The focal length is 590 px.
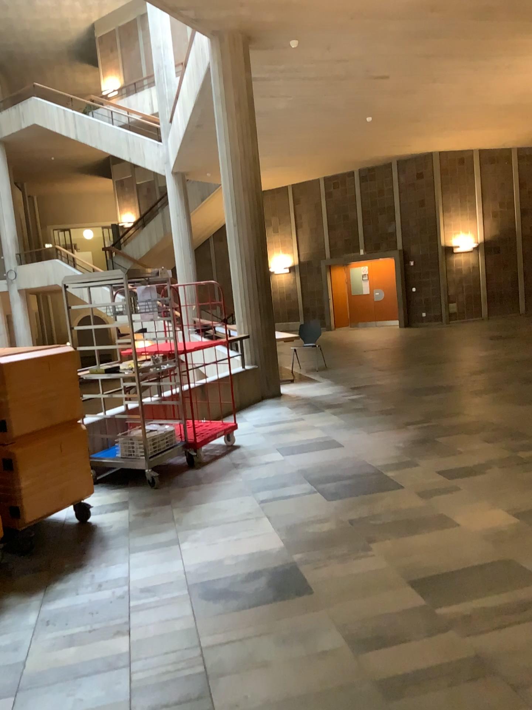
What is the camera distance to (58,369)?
3.91 meters

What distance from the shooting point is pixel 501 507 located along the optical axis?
3.72 metres

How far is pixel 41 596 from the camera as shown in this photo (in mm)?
3152

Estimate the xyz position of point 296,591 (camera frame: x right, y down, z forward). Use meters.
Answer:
(0.15, 1.19, 2.96)

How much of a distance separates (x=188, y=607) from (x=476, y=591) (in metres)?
1.39

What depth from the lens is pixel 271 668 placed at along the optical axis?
2.38 meters

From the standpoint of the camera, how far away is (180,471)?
16.3 ft

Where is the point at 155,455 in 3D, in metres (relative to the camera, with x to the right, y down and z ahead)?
(-0.95, 0.86, 4.98)

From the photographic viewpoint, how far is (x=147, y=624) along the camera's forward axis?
2773mm

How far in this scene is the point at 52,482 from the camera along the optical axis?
3867 millimetres

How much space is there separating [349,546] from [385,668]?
109 centimetres

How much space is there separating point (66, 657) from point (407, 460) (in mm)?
3005

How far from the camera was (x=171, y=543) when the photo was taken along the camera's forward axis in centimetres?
365

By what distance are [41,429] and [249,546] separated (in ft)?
5.00

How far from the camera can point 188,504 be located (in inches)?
169

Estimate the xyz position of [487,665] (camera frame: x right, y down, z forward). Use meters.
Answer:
(0.85, 1.21, 2.28)
